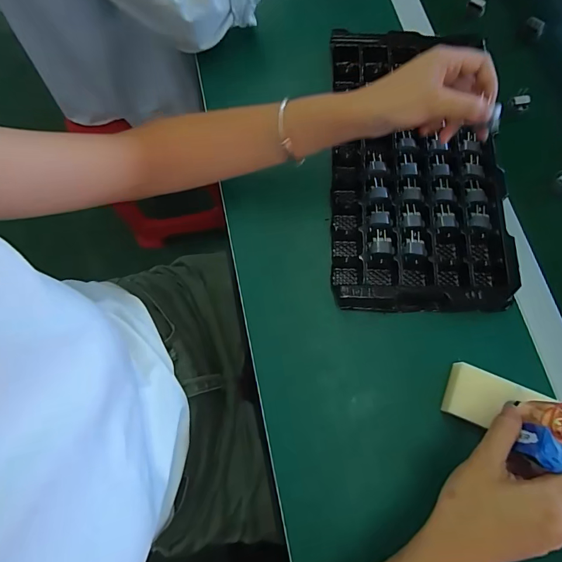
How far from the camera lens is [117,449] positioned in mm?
270

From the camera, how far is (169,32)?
459mm

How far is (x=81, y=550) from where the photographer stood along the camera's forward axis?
22.7 centimetres

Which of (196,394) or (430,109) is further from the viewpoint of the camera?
(196,394)

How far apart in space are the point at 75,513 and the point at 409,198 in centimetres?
39.1

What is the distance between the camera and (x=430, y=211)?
40.9 centimetres

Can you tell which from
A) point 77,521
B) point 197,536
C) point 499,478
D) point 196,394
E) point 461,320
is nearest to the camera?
point 77,521

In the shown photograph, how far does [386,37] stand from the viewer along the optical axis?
0.46 metres

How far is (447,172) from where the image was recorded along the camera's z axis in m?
0.42

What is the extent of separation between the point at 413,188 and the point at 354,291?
14.6 centimetres

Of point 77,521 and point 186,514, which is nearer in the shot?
point 77,521

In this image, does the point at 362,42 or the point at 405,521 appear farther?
the point at 362,42

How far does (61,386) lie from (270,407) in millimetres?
208

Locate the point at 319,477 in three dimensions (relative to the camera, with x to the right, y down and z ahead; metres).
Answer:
(0.039, 0.186, 0.370)

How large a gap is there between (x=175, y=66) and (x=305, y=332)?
0.48 metres

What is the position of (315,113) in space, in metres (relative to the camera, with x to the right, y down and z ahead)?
(0.033, -0.154, 0.334)

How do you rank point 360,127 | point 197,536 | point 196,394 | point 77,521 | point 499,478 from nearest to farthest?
point 77,521 < point 499,478 < point 360,127 < point 196,394 < point 197,536

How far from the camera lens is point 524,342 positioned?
38.0cm

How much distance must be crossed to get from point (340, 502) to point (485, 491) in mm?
131

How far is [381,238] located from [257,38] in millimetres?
373

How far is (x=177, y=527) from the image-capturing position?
1.654ft

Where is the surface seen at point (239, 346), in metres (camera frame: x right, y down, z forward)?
(-0.058, 0.095, 0.580)

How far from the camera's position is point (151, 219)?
1.04 metres
